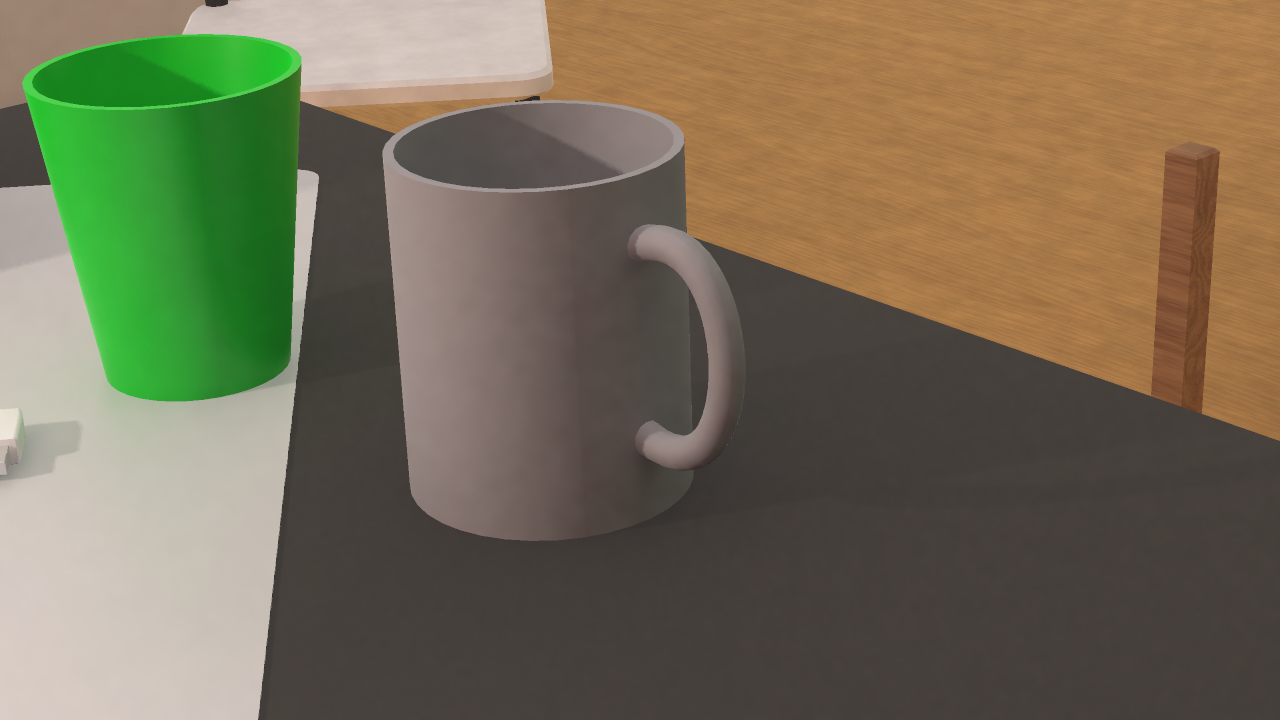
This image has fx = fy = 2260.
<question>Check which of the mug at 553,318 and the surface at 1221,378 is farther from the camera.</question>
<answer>The surface at 1221,378.</answer>
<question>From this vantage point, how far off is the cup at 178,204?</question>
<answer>~703 mm.</answer>
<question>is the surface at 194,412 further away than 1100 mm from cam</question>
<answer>No.</answer>
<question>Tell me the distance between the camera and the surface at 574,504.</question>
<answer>~638 mm.</answer>
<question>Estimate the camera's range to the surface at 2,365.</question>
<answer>~772 mm.</answer>
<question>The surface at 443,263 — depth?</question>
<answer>~616 mm.</answer>
